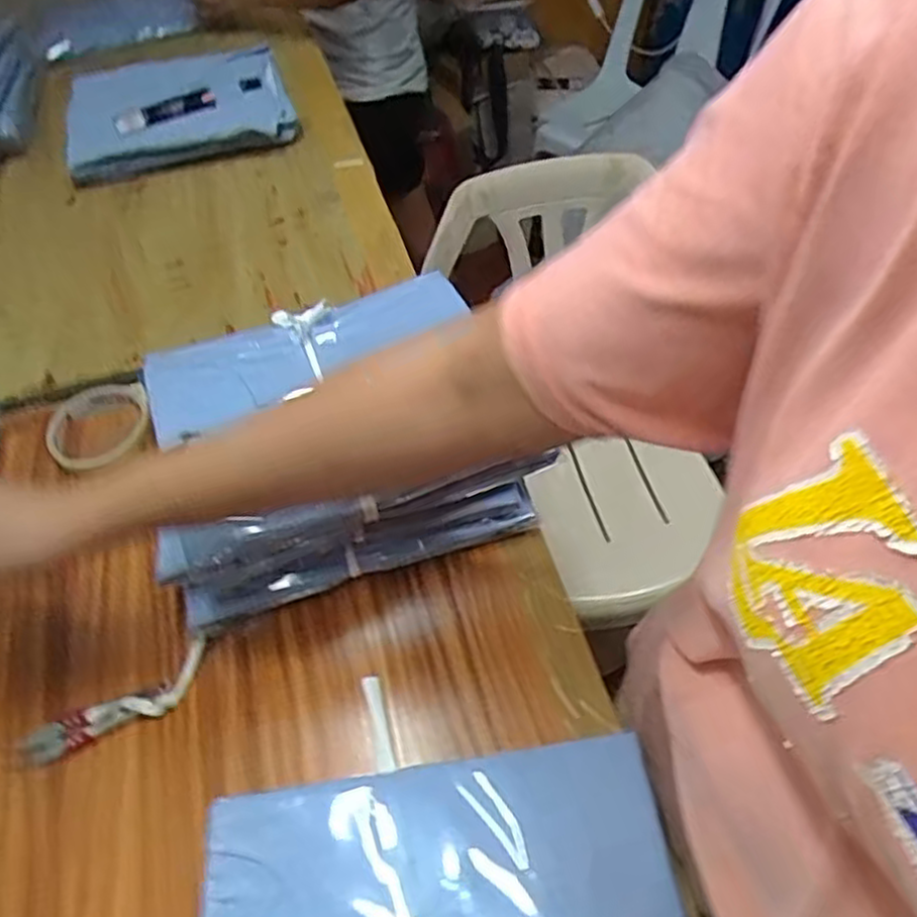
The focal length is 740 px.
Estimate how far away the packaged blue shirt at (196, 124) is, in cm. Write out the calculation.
Edges: (65, 146), (291, 98)
Actual size ≈ 28.1 cm
Size in the image = √((291 - 65)² + (146 - 98)²) = 231 px
Distance = focal length · actual size / size in the image = 740 · 28.1 / 231 = 90.0 cm
